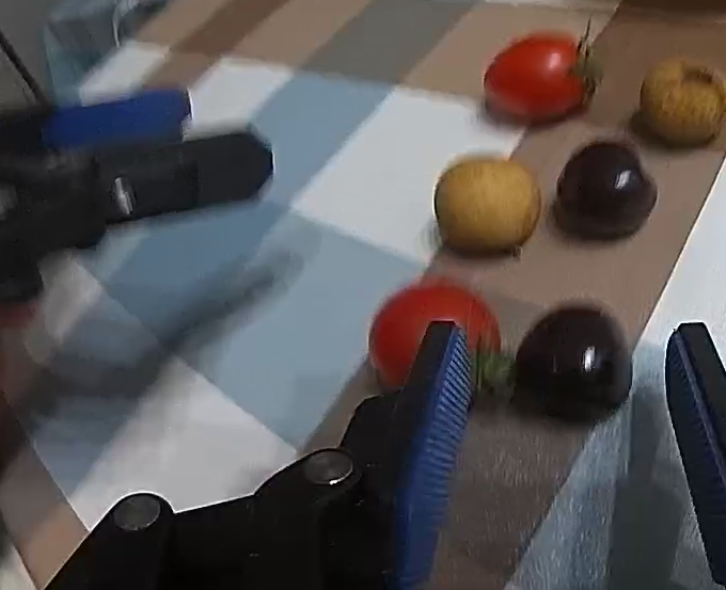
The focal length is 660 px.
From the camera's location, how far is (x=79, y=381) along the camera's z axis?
23.6 centimetres

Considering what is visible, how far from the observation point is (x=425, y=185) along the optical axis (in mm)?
212

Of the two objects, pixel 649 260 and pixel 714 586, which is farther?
pixel 649 260

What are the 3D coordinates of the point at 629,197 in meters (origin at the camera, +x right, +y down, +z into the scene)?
(0.068, -0.024, 0.157)

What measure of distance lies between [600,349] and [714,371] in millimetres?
36

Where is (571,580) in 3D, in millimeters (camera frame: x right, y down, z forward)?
(40, 62, 126)

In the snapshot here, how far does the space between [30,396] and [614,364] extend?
22.6 cm

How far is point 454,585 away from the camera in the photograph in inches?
5.40

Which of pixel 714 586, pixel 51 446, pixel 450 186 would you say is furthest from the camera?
pixel 51 446

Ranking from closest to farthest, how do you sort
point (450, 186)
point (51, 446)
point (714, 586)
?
point (714, 586) → point (450, 186) → point (51, 446)

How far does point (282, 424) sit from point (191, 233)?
0.103m

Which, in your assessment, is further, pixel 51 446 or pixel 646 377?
pixel 51 446

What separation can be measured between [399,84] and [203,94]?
0.408 ft

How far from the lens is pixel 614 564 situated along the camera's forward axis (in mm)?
123

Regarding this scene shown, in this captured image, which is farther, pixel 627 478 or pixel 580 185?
pixel 580 185

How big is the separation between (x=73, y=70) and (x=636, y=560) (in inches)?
49.46

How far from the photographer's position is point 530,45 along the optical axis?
19.4 centimetres

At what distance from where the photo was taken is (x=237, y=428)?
7.45 inches

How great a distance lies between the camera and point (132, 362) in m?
0.227

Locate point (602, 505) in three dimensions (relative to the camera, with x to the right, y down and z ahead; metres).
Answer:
(0.049, 0.047, 0.132)

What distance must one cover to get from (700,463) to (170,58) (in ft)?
1.254

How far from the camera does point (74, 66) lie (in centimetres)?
110.7

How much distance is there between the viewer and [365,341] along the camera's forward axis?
0.187 meters
